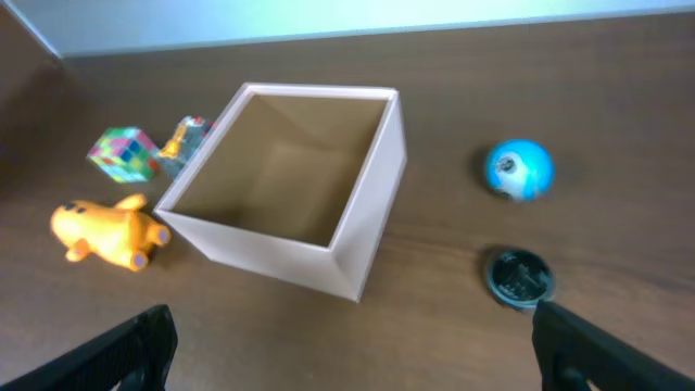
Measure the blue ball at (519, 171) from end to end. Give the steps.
Real span ≈ 5.8 cm
Endpoints: (519, 140), (519, 200)
Span in the image = 200 - 140 = 60 px
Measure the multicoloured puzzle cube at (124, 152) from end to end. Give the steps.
Real span ≈ 8.7 cm
Endpoints: (104, 135), (151, 175)
Span in the image = sqrt((151 - 104)^2 + (175 - 135)^2) = 62 px
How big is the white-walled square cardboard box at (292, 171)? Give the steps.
Real span ≈ 21.3 cm
Endpoints: (202, 146), (392, 200)
Span in the image = sqrt((392 - 202)^2 + (200 - 146)^2) = 198 px
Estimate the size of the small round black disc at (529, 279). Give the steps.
Real span ≈ 5.3 cm
Endpoints: (487, 279), (553, 279)
Span in the image = 553 - 487 = 66 px
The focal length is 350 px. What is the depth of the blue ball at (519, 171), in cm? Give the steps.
Depth = focal length * real span / span in the image = 350 * 5.8 / 60 = 33.8 cm
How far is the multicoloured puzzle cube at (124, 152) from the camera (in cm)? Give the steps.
Depth = focal length * real span / span in the image = 350 * 8.7 / 62 = 49.1 cm
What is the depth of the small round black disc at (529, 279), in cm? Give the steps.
Depth = focal length * real span / span in the image = 350 * 5.3 / 66 = 28.1 cm
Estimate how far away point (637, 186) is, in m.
0.345
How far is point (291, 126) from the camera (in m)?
0.441
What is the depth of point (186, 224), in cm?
32.3
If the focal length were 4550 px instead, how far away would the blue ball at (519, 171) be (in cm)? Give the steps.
Depth = focal length * real span / span in the image = 4550 * 5.8 / 60 = 439.8 cm
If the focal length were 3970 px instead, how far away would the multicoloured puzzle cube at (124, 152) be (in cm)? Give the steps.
Depth = focal length * real span / span in the image = 3970 * 8.7 / 62 = 557.1 cm
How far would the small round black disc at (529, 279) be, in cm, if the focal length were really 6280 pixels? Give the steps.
Depth = focal length * real span / span in the image = 6280 * 5.3 / 66 = 504.3 cm
